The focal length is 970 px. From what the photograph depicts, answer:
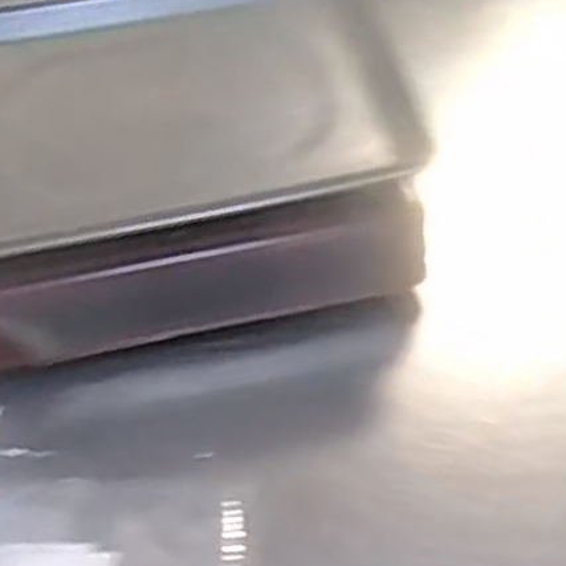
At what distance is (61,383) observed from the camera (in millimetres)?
635

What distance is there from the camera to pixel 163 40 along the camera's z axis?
2.257 ft

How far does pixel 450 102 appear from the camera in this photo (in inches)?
35.76

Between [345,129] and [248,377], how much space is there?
0.181m

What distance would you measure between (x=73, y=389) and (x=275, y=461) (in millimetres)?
142

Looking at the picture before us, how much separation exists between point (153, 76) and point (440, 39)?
342 millimetres

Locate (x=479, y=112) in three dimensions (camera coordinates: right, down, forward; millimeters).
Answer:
(182, -158, 914)

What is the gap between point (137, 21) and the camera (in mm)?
693

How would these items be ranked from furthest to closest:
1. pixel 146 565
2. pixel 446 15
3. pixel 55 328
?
pixel 446 15, pixel 55 328, pixel 146 565

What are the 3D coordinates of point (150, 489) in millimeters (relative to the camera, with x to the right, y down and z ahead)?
(-83, 129, 594)

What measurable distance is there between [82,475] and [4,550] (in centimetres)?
6.6

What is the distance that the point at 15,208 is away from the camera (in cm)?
61.1

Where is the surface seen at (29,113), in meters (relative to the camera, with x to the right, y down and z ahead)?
(-0.166, -0.111, 0.643)

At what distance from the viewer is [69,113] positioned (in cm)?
65.1

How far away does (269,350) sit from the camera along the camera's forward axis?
672mm

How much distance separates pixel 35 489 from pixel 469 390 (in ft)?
0.948

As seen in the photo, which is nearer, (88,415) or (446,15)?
(88,415)

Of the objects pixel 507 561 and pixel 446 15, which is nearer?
pixel 507 561

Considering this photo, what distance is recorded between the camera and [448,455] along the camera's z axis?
617mm

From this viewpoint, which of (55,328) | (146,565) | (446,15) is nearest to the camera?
(146,565)

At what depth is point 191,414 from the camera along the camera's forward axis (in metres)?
0.641

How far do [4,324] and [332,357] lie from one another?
0.723 feet

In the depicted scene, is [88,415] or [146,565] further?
[88,415]
